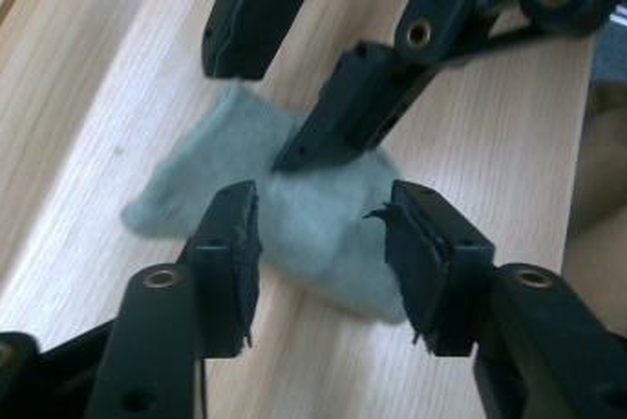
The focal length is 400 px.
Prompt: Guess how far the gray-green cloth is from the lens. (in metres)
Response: 0.119 meters

